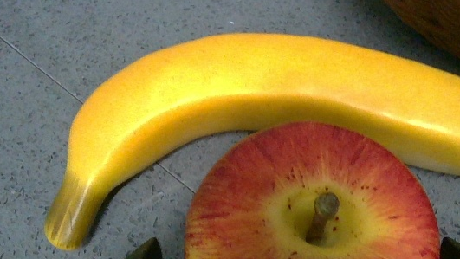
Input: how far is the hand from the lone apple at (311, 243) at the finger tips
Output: Looks like 1.8 centimetres.
